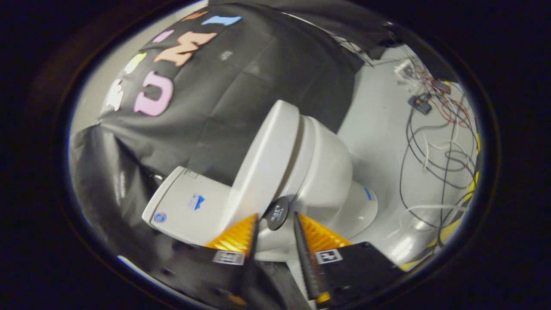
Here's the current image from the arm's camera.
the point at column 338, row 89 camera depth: 662 millimetres
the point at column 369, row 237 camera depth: 283 millimetres
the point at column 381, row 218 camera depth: 293 millimetres
